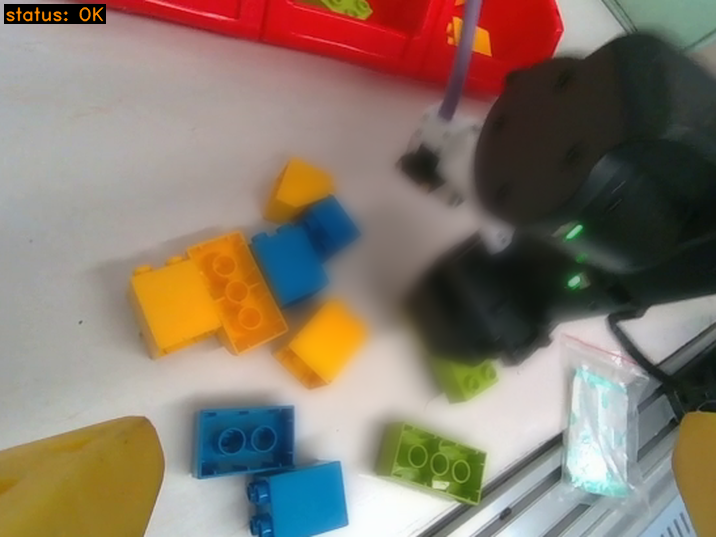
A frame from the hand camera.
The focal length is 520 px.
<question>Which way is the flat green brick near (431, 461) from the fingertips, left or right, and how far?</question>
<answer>Right 1.1 centimetres</answer>
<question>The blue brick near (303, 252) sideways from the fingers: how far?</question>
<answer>Left 6.3 centimetres</answer>
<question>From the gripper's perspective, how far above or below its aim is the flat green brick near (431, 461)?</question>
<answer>Down 17.4 centimetres</answer>
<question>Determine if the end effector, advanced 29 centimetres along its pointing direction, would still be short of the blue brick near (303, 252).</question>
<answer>No</answer>
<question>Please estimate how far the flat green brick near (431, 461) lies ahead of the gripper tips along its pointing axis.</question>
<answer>15.2 centimetres</answer>
